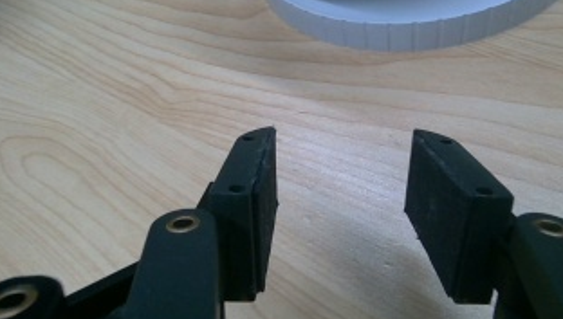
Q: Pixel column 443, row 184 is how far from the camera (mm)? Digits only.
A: 79
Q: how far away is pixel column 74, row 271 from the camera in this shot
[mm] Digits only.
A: 151
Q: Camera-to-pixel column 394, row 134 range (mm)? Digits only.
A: 145
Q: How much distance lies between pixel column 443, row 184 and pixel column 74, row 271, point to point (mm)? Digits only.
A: 135
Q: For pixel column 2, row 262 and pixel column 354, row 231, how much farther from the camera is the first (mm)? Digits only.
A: 32
